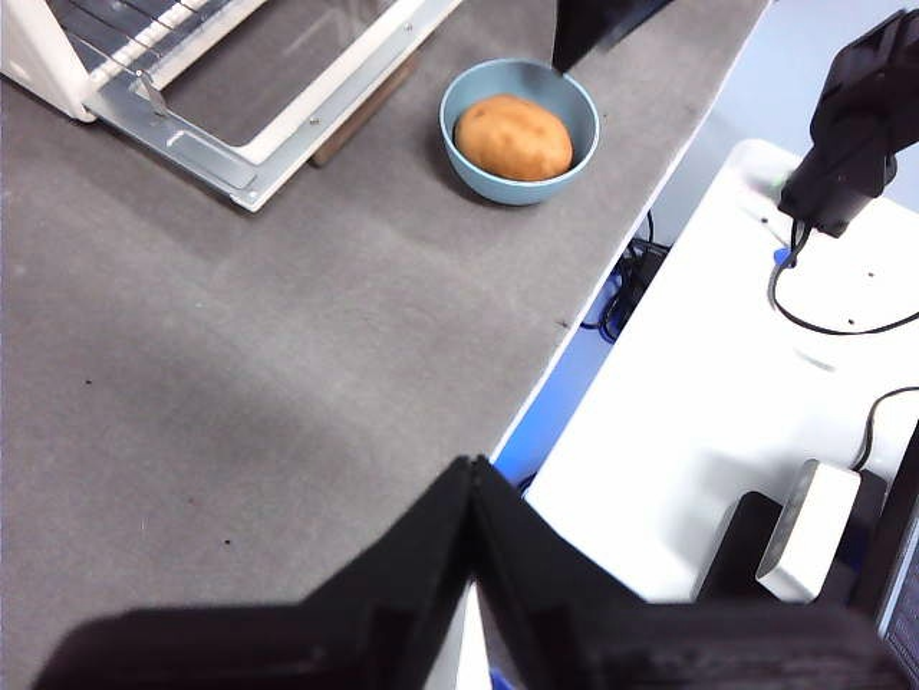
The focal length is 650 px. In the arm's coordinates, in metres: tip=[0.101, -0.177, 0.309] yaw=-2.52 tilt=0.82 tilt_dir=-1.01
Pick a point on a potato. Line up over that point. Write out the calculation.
Potato: pixel (509, 135)
Where the gripper would land: (443, 619)
Gap right in the image ≈ 0.044 m
Gap up in the image ≈ 0.325 m
Image right, in the arm's axes = (cos(yaw), sin(yaw)) = (cos(-2.52), sin(-2.52)) = (-0.813, -0.582)
Image up, in the arm's axes = (-sin(yaw), cos(yaw)) = (0.582, -0.813)
Move = gap right × image right + gap up × image up = 0.044 × (-0.813, -0.582) + 0.325 × (0.582, -0.813) = (0.153, -0.290) m
Target = tip + move = (0.101, -0.177) + (0.153, -0.290) = (0.254, -0.467) m
Distance to move = √(0.153² + (-0.290)²) = 0.328 m
Lined up already (within 0.02 m)? 0.328 ≥ 0.02, so no
